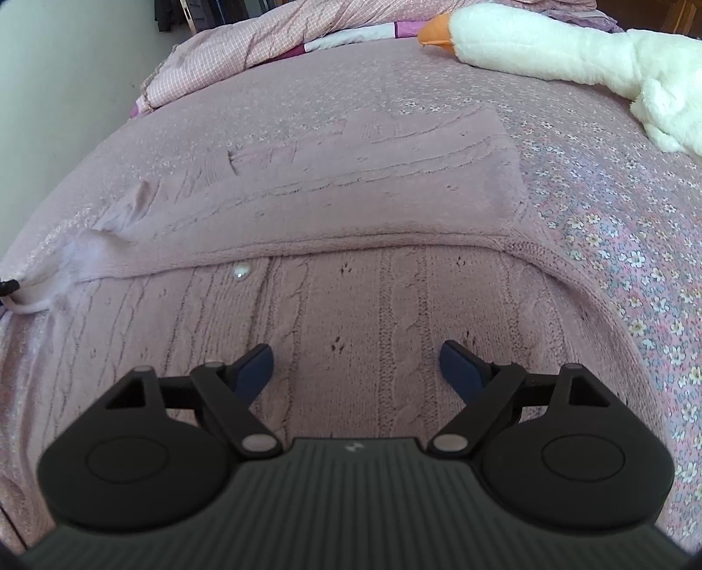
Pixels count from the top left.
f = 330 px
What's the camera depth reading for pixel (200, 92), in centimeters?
about 73.3 cm
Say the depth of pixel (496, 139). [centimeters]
about 25.7 cm
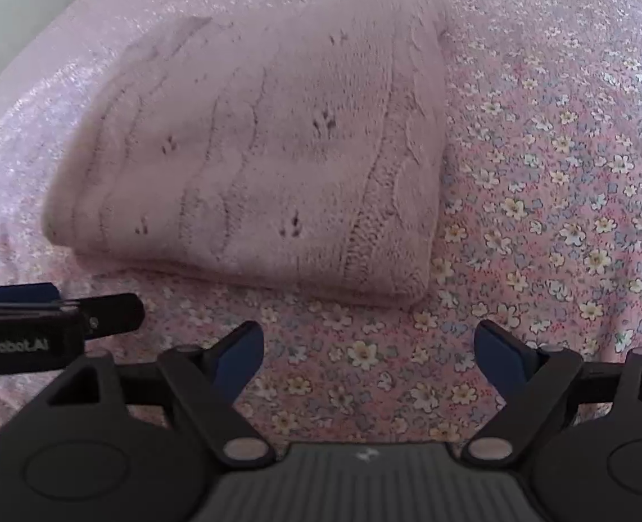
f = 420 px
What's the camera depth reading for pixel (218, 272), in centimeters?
about 16.1 cm
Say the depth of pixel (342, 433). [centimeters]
about 13.8 cm
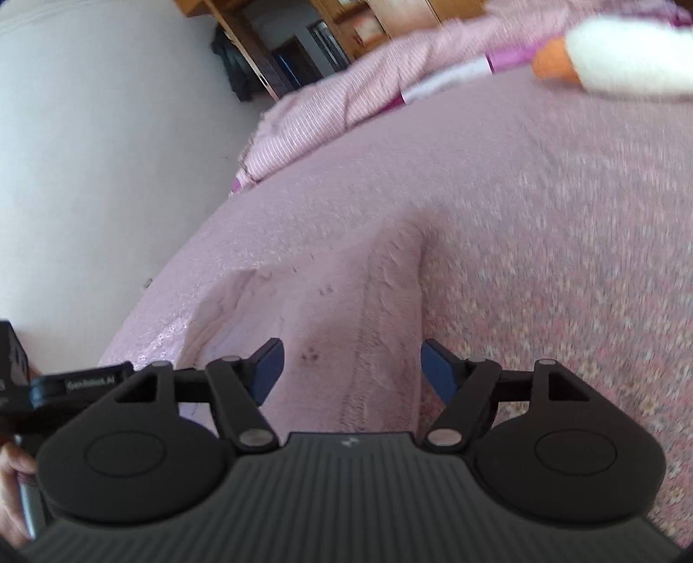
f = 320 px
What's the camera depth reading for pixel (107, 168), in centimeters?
about 155.1 cm
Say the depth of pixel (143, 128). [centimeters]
about 178.6 cm
